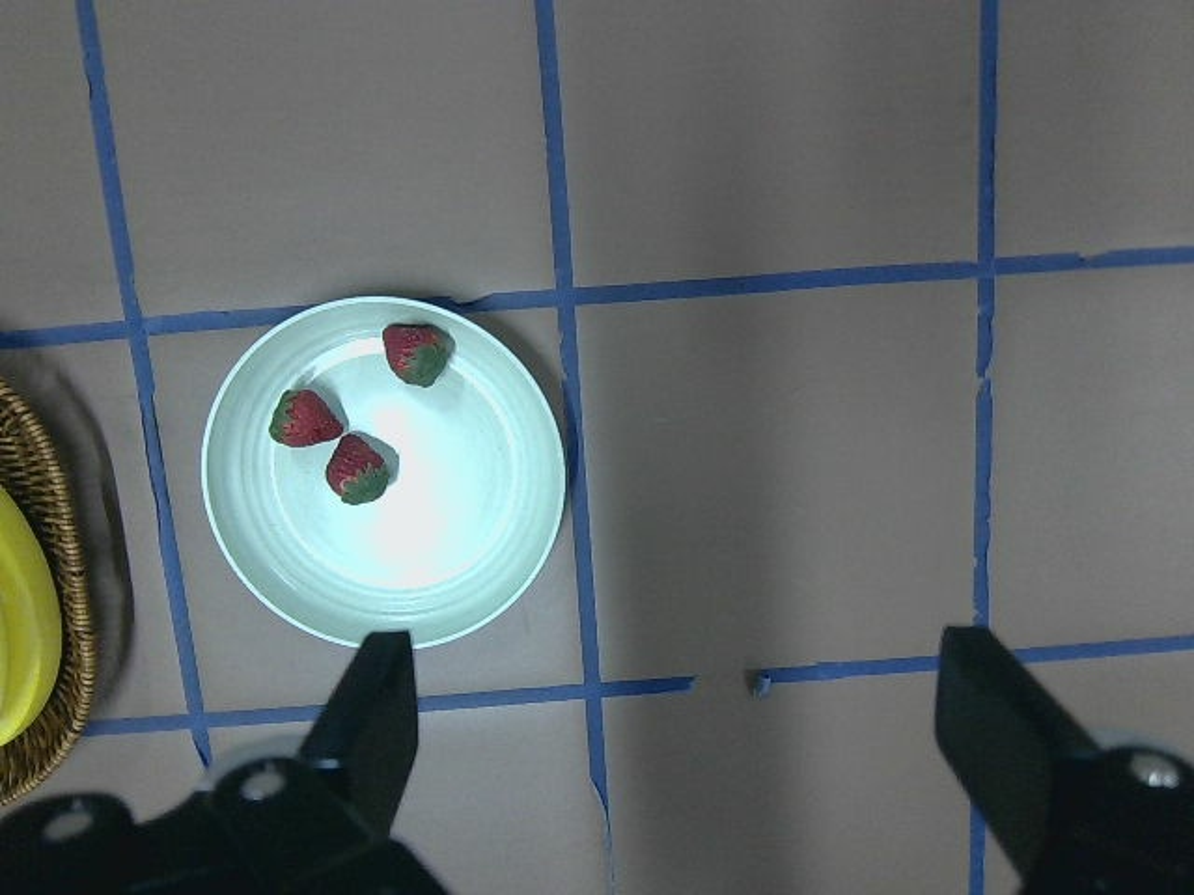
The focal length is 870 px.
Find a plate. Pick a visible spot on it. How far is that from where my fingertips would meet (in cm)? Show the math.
Where the fingertips would meet: at (675, 656), depth ≈ 15.9 cm
Plate: at (430, 560), depth ≈ 50.2 cm
Forward = object depth - fingertip depth = 50.2 - 15.9 = 34.3 cm
Right of the fingertips ≈ -11.6 cm
Down from the fingertips ≈ 2.8 cm
Distance = √(forward² + right² + down²) = √(34.3² + (-11.6)² + 2.8²) = 36.3 cm
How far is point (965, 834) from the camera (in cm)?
55.6
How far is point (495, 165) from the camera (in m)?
0.470
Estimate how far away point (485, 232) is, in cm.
47.6
